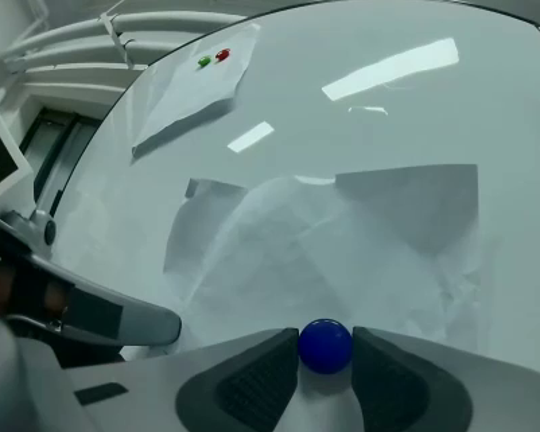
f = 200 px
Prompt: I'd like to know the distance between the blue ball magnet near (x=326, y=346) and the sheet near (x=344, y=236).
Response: 0.063 m.

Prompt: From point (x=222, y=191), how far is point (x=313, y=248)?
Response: 0.095 m.

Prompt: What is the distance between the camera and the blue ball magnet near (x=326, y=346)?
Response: 0.094 m.

